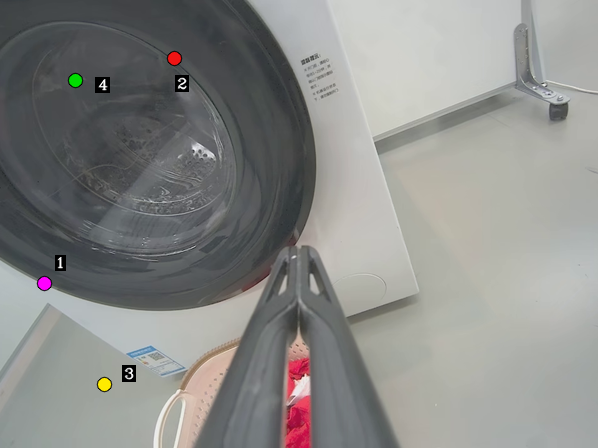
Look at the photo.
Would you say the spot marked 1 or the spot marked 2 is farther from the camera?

The spot marked 1.

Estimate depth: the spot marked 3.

801 mm.

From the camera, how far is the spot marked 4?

360 mm.

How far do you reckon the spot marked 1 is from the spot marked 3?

499 mm.

